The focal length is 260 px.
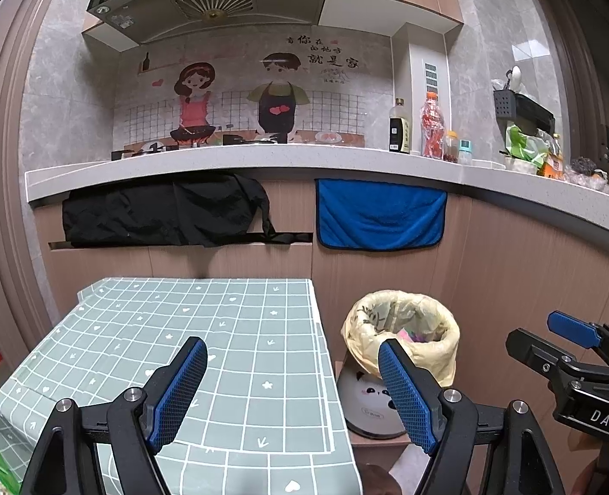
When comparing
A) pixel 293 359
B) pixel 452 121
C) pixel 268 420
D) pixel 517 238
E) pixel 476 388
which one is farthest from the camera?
pixel 452 121

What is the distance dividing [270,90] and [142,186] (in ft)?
2.513

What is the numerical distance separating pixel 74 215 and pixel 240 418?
735 millimetres

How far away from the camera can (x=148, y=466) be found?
1.53 inches

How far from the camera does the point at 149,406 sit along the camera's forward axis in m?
0.060

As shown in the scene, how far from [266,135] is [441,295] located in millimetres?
946

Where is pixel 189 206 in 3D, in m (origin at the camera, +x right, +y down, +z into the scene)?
(-0.277, -0.104, 0.591)

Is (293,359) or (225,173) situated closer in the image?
(293,359)

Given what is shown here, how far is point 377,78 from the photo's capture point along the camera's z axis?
104.1 cm

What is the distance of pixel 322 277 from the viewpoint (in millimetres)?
686

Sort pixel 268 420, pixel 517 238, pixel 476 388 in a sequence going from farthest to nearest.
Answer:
1. pixel 476 388
2. pixel 517 238
3. pixel 268 420

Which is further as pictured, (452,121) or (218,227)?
(452,121)

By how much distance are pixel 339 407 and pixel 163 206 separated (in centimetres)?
57.6

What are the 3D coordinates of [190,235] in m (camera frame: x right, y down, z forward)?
(-0.270, -0.032, 0.584)

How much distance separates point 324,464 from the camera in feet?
0.723

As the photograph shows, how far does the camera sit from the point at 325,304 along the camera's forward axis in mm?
710

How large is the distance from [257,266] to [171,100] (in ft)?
3.155

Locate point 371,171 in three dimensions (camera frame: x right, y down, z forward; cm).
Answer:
(15.9, -18.2, 59.8)

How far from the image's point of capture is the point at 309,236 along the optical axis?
2.153ft

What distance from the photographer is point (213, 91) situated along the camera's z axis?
1008mm

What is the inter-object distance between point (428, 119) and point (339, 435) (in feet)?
3.208

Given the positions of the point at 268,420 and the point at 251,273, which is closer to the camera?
the point at 268,420

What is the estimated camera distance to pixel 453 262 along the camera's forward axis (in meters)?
0.682
